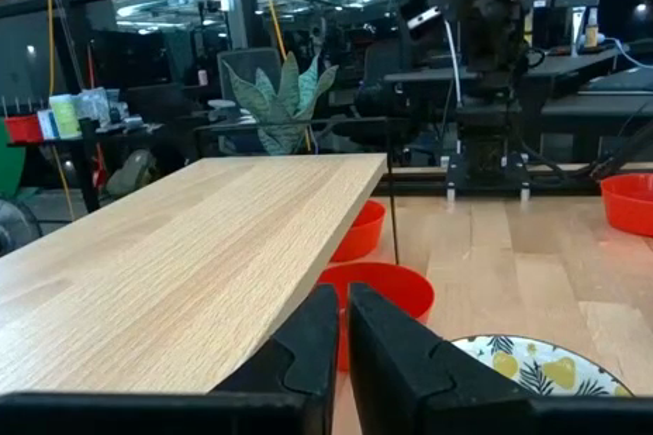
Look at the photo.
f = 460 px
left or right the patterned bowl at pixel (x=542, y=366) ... Right.
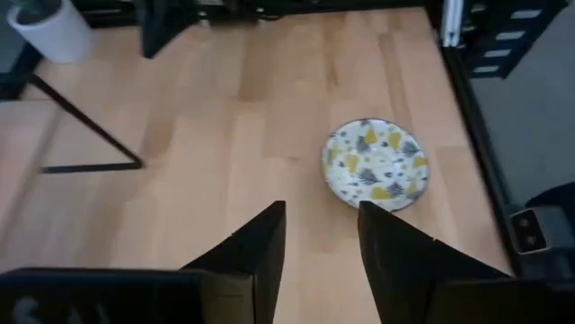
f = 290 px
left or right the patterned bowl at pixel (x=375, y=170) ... Right.
